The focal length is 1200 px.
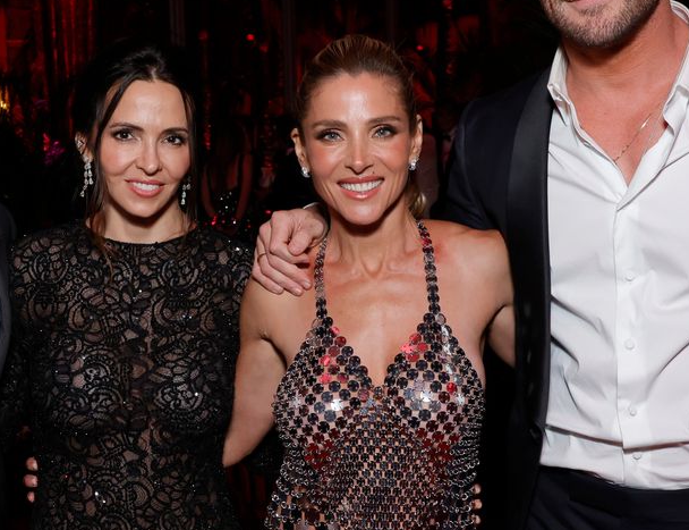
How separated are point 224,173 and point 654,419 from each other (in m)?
3.51

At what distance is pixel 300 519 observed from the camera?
230cm

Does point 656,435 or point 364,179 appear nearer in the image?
point 656,435

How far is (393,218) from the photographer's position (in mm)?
2414

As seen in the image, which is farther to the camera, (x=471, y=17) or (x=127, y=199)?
(x=471, y=17)

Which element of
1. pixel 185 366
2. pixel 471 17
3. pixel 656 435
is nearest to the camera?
pixel 656 435

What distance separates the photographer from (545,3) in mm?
2067

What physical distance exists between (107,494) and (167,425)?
0.17 metres

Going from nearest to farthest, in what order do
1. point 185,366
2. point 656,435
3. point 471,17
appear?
point 656,435 → point 185,366 → point 471,17

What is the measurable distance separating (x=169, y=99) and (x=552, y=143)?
78 centimetres

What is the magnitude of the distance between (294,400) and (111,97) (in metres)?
0.71

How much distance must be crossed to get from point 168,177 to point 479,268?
64cm

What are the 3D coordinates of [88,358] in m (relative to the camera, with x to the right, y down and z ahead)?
(-0.49, 0.18, 2.29)

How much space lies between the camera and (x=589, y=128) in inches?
83.1

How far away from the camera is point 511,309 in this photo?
2.42 meters

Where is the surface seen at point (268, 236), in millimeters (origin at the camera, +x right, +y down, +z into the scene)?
(-153, -56, 2404)

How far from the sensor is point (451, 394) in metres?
2.27

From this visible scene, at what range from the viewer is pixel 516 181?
7.01ft

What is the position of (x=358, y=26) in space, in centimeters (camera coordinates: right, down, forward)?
(13, -220, 1121)

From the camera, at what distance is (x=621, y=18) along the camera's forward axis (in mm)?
1994

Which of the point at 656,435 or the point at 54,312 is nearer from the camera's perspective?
the point at 656,435

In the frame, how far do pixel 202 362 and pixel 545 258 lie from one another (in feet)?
2.31

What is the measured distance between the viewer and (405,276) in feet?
7.81
